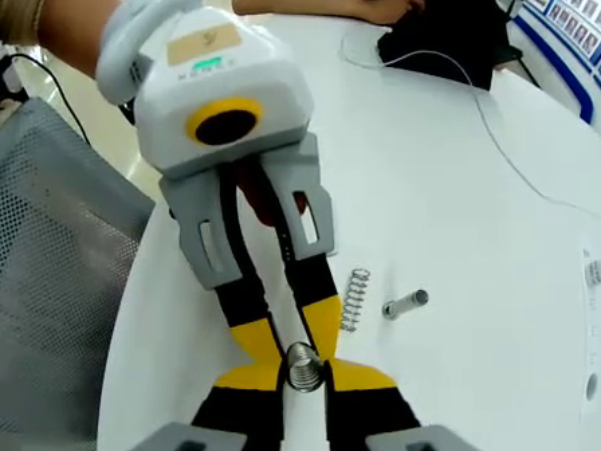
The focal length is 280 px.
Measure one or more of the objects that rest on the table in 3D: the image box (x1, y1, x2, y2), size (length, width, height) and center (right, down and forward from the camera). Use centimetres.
1. metal bolt: [382, 289, 429, 321], [1.4, 1.2, 5.9], [7.7, 6.1, 20.1] cm

